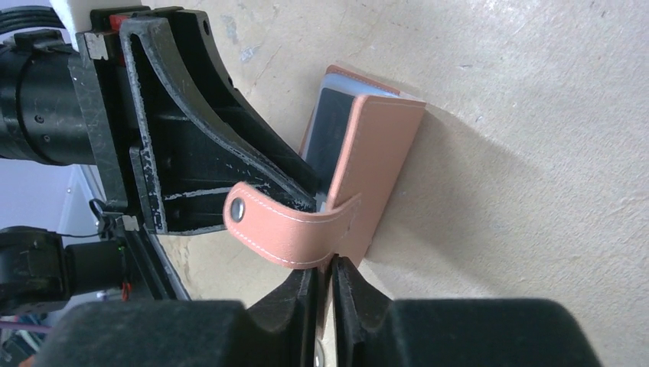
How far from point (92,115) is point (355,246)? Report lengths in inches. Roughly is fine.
5 in

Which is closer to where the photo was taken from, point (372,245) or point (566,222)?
point (566,222)

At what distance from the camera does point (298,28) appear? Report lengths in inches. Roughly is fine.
10 in

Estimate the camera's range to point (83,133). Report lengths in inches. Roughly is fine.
6 in

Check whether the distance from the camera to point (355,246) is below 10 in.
yes

